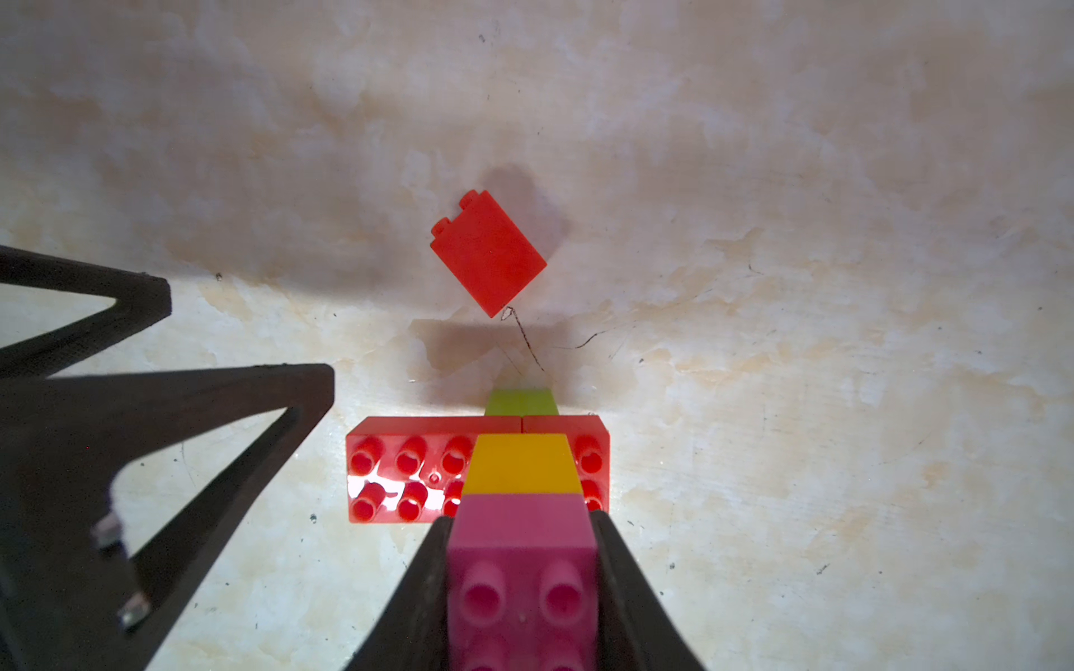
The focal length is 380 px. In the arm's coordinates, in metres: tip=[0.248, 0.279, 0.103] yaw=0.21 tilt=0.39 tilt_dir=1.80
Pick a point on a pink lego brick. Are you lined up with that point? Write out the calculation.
Pink lego brick: pixel (523, 574)
Where the gripper would land: (525, 537)
Offset right in the image ≈ 0.000 m
Offset up in the image ≈ 0.003 m
Image right, in the arm's axes = (cos(yaw), sin(yaw)) = (cos(0.21), sin(0.21)) = (0.978, 0.208)
Image up, in the arm's axes = (-sin(yaw), cos(yaw)) = (-0.208, 0.978)
Move = offset right · image right + offset up · image up = 0.000 · (0.978, 0.208) + 0.003 · (-0.208, 0.978) = (-0.001, 0.003) m
Goal = tip + move = (0.248, 0.279) + (-0.001, 0.003) = (0.247, 0.282) m
Length of the move = √((-0.001)² + 0.003²) = 0.003 m
Lined up (within 0.02 m)? 0.003 < 0.02, so yes
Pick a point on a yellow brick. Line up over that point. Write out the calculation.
Yellow brick: pixel (523, 464)
Where the gripper would land: (525, 537)
Offset right in the image ≈ -0.001 m
Offset up in the image ≈ 0.011 m
Image right, in the arm's axes = (cos(yaw), sin(yaw)) = (cos(0.21), sin(0.21)) = (0.978, 0.208)
Image up, in the arm's axes = (-sin(yaw), cos(yaw)) = (-0.208, 0.978)
Move = offset right · image right + offset up · image up = -0.001 · (0.978, 0.208) + 0.011 · (-0.208, 0.978) = (-0.003, 0.011) m
Goal = tip + move = (0.248, 0.279) + (-0.003, 0.011) = (0.245, 0.290) m
Length of the move = √((-0.003)² + 0.011²) = 0.011 m
Lined up already (within 0.02 m)? 0.011 < 0.02, so yes
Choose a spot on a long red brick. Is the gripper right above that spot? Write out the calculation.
Long red brick: pixel (406, 471)
Where the gripper would land: (525, 537)
Offset right in the image ≈ -0.042 m
Offset up in the image ≈ -0.002 m
Image right, in the arm's axes = (cos(yaw), sin(yaw)) = (cos(0.21), sin(0.21)) = (0.978, 0.208)
Image up, in the arm's axes = (-sin(yaw), cos(yaw)) = (-0.208, 0.978)
Move = offset right · image right + offset up · image up = -0.042 · (0.978, 0.208) + (-0.002) · (-0.208, 0.978) = (-0.041, -0.011) m
Goal = tip + move = (0.248, 0.279) + (-0.041, -0.011) = (0.207, 0.268) m
Length of the move = √((-0.041)² + (-0.011)²) = 0.042 m
Lined up (within 0.02 m)? 0.042 ≥ 0.02, so no
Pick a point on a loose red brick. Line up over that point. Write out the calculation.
Loose red brick: pixel (488, 261)
Where the gripper would land: (525, 537)
Offset right in the image ≈ -0.017 m
Offset up in the image ≈ 0.069 m
Image right, in the arm's axes = (cos(yaw), sin(yaw)) = (cos(0.21), sin(0.21)) = (0.978, 0.208)
Image up, in the arm's axes = (-sin(yaw), cos(yaw)) = (-0.208, 0.978)
Move = offset right · image right + offset up · image up = -0.017 · (0.978, 0.208) + 0.069 · (-0.208, 0.978) = (-0.031, 0.064) m
Goal = tip + move = (0.248, 0.279) + (-0.031, 0.064) = (0.217, 0.343) m
Length of the move = √((-0.031)² + 0.064²) = 0.071 m
Lined up already (within 0.02 m)? 0.071 ≥ 0.02, so no
